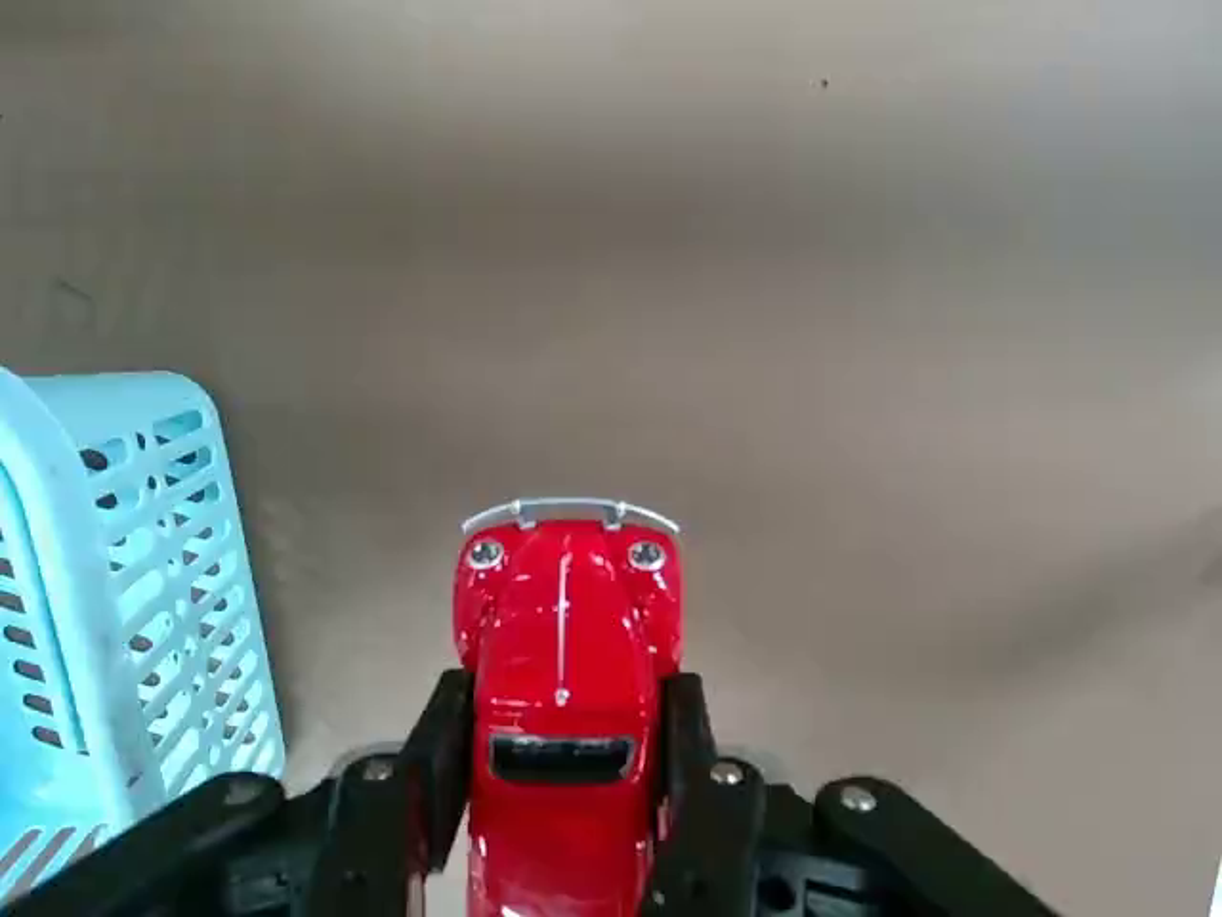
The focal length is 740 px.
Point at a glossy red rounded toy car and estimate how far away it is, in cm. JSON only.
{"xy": [564, 765], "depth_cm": 12.6}
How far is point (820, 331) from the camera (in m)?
0.397
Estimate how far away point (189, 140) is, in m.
0.363
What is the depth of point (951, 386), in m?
0.407
